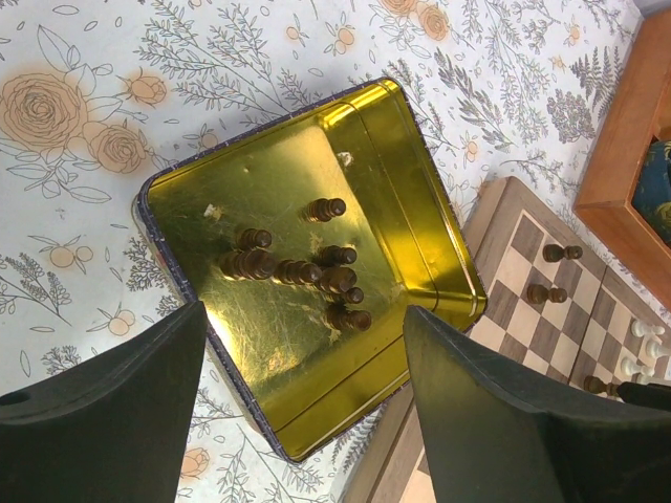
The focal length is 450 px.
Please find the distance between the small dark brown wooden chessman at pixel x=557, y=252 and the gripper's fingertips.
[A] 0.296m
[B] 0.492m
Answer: A
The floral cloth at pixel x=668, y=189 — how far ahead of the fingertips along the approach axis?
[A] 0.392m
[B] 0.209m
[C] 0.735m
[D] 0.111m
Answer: B
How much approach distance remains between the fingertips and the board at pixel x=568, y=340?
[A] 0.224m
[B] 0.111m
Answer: B
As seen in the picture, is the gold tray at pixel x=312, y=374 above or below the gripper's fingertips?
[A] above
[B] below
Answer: B
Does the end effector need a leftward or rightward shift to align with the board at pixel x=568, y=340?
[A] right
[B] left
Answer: A
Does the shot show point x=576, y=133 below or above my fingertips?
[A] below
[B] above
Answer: B
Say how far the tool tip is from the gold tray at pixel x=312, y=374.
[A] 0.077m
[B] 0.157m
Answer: B
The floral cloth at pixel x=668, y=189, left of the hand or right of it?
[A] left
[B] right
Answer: B
